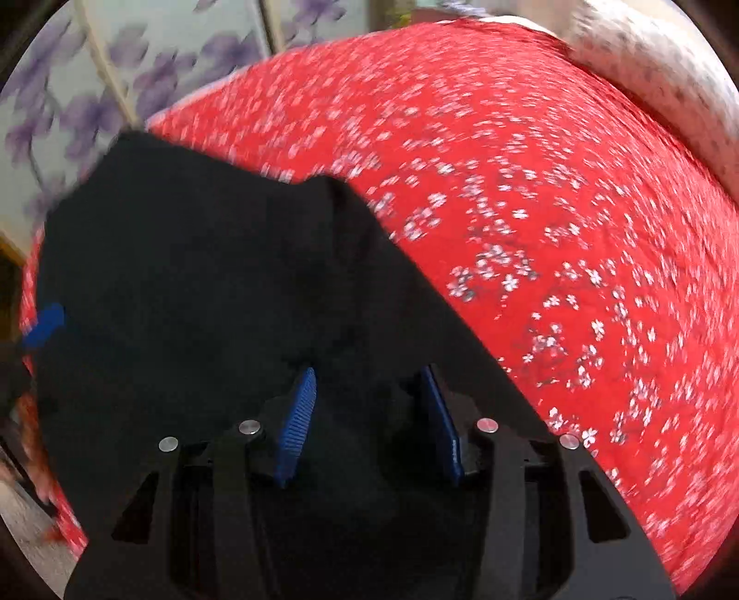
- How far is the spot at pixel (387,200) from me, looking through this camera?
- 188 mm.
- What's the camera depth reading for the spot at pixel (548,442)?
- 66 mm.
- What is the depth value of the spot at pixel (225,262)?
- 145 mm.
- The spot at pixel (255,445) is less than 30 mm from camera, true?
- No.
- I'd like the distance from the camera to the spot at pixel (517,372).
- 131 mm.
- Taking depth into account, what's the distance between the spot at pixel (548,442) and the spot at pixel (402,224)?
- 148 mm.
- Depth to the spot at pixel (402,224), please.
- 178 mm.
